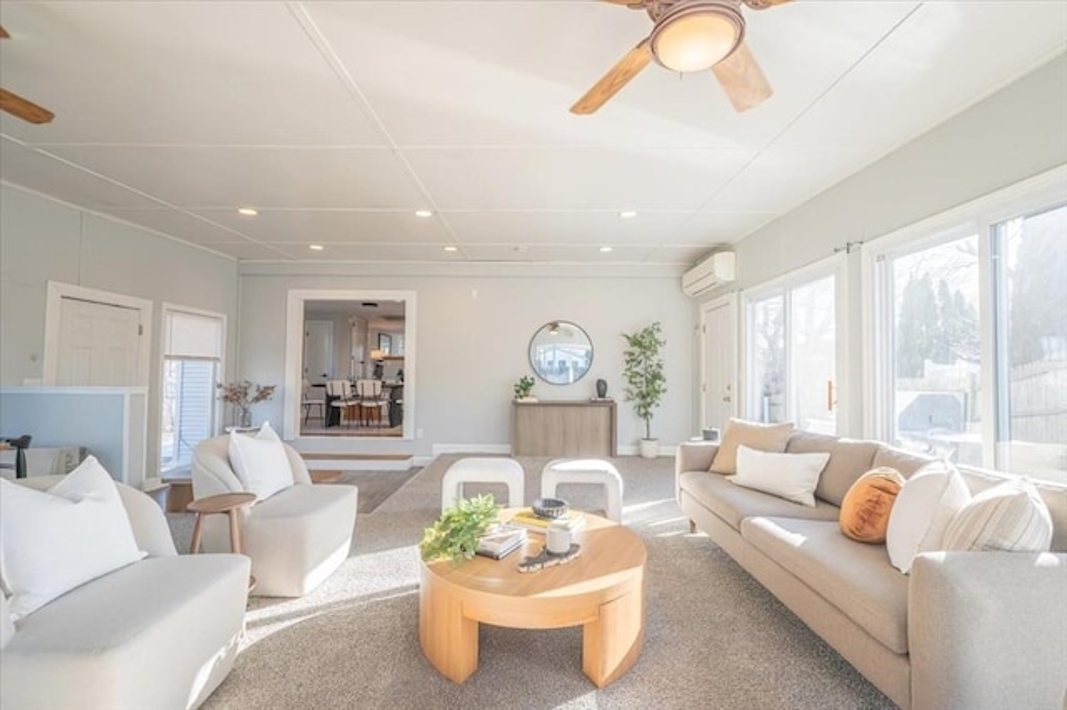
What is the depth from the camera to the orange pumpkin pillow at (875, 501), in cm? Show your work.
Edges: (881, 466), (857, 542)
Real size across the line of sight ≈ 36.9 cm
Size in the image = sqrt((881 - 857)^2 + (542 - 466)^2) = 80 px
Focal length ≈ 480 px
Depth = focal length * real size / size in the image = 480 * 36.9 / 80 = 221.4 cm
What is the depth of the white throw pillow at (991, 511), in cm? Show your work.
Edges: (947, 529), (1053, 530)
Real size across the line of sight ≈ 35.7 cm
Size in the image = sqrt((1053 - 947)^2 + (530 - 529)^2) = 106 px
Depth = focal length * real size / size in the image = 480 * 35.7 / 106 = 161.7 cm
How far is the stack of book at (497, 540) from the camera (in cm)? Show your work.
Edges: (478, 542), (525, 542)
Real size across the line of sight ≈ 21.8 cm
Size in the image = 525 - 478 = 47 px
Depth = focal length * real size / size in the image = 480 * 21.8 / 47 = 222.6 cm
